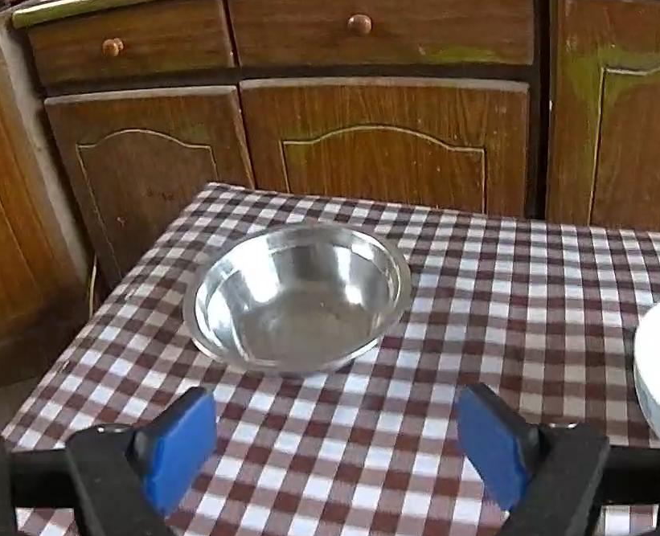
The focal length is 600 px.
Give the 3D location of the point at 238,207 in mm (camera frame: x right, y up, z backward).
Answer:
(-99, 65, -640)

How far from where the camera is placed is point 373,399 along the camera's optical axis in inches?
16.07

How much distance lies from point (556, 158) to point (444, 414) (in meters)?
0.389

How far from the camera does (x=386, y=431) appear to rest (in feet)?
1.265

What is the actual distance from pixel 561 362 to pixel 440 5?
405 millimetres

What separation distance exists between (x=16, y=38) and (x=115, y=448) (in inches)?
38.20

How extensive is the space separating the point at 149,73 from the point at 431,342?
57.3 centimetres

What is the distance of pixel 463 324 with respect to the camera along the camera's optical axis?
0.453m

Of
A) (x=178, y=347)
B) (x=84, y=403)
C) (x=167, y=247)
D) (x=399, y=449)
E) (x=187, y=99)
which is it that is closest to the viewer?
(x=399, y=449)

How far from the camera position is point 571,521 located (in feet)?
0.213

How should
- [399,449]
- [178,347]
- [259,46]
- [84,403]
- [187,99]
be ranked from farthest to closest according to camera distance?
1. [187,99]
2. [259,46]
3. [178,347]
4. [84,403]
5. [399,449]

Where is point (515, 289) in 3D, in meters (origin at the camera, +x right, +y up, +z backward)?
(0.153, -0.018, -0.477)

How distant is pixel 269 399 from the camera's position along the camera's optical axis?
41.9 centimetres

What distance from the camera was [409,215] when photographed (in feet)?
2.015

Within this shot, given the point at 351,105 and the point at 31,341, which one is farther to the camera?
the point at 31,341

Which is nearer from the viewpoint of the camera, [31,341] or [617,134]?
[617,134]

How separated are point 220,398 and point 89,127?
0.623 metres

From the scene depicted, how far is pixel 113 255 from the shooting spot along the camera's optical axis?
103.1cm

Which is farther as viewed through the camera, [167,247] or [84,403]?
[167,247]

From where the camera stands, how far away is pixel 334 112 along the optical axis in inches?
28.47

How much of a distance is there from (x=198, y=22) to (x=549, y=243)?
19.88 inches

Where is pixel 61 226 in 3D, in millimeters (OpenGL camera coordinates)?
(-483, 73, -1000)

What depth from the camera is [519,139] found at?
2.165 feet
